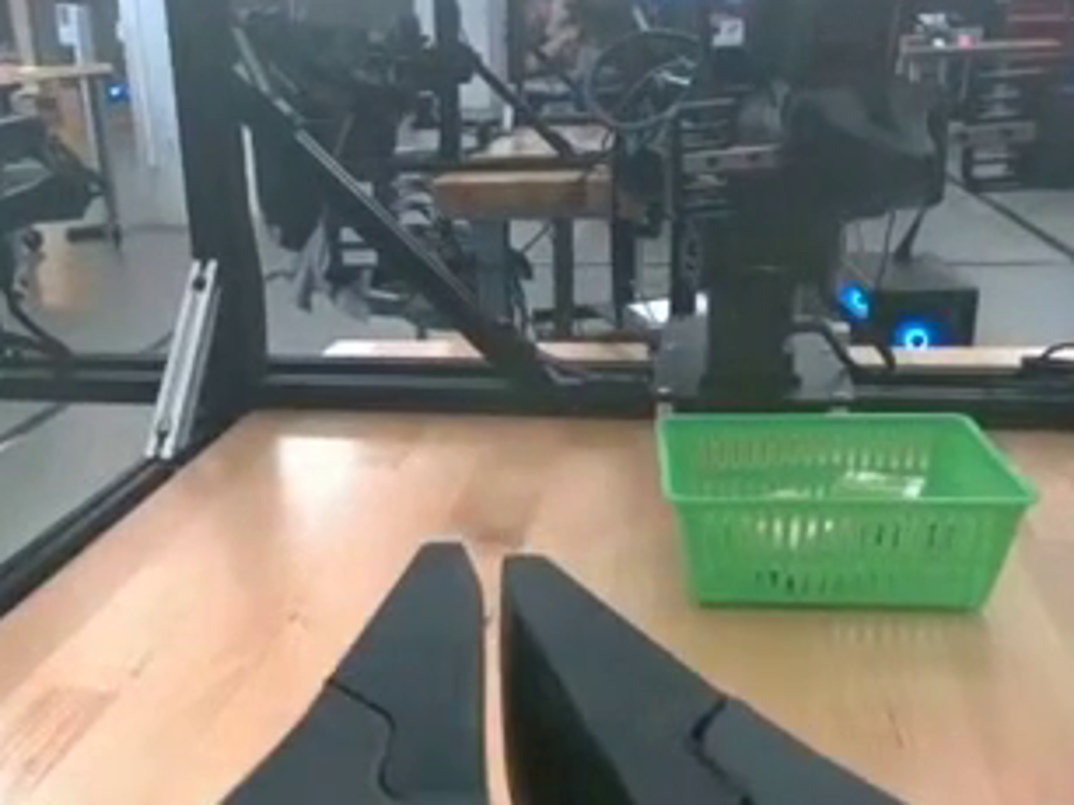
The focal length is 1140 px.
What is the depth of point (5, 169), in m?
0.87
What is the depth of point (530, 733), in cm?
8.9
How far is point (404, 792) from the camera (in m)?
0.06
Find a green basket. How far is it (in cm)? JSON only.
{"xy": [844, 509], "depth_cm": 47.5}
